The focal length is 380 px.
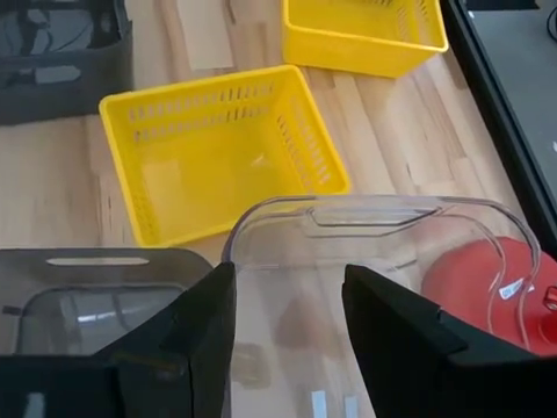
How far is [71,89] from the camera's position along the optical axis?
10.35 inches

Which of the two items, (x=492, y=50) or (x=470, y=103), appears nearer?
(x=470, y=103)

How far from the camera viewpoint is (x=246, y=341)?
0.907 feet

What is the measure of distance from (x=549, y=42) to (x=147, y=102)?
87.69 inches

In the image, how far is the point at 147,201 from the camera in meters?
0.286

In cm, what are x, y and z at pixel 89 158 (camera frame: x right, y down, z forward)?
(-15.0, -4.0, 29.1)

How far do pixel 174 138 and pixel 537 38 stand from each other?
2.160 meters

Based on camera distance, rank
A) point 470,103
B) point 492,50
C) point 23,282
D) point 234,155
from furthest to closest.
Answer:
point 492,50 > point 470,103 > point 234,155 > point 23,282

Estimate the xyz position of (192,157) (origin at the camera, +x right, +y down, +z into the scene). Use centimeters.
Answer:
(-7.2, -4.3, 31.0)

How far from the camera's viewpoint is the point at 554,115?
1.707 m

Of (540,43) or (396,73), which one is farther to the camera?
(540,43)

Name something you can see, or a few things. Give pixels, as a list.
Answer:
- clear basket (377, 221)

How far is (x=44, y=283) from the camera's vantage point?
0.243 metres

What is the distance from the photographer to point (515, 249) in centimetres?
33.9

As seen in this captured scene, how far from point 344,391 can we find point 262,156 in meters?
0.198

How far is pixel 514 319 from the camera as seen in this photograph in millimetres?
308

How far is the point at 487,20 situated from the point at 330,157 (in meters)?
1.983

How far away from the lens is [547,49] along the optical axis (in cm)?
183.9
